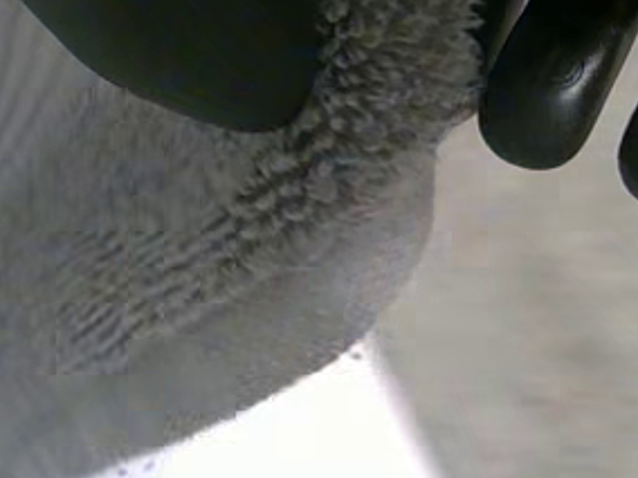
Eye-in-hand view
[request] Determine the distance from the spot at column 567, row 295 to the spot at column 603, row 331. In mm, please. No need to be exact.
[reply] ~37 mm.
[request] How far does the camera sit from the spot at column 322, row 449 (mm)? No need to be exact.
[reply] ~595 mm.
[request] distance from camera to the spot at column 636, row 470 (mm)? No need to be exact.
[reply] ~649 mm.
